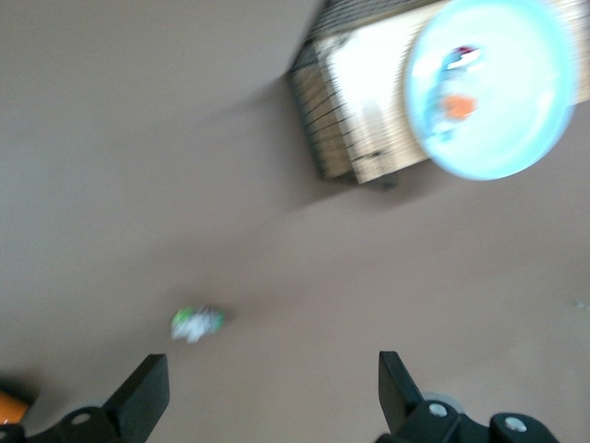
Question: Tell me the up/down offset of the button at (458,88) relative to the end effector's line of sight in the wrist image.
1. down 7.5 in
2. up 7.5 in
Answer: 2. up 7.5 in

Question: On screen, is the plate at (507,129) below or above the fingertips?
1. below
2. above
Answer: 2. above

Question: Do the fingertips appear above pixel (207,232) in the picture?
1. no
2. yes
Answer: 1. no

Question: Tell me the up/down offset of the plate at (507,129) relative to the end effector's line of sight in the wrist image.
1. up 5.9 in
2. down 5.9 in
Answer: 1. up 5.9 in

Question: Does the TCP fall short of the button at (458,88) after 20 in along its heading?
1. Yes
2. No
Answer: 2. No

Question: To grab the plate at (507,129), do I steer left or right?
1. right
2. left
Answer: 1. right

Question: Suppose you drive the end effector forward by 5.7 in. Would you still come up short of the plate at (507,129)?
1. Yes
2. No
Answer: 1. Yes

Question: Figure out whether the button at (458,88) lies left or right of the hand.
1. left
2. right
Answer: 2. right

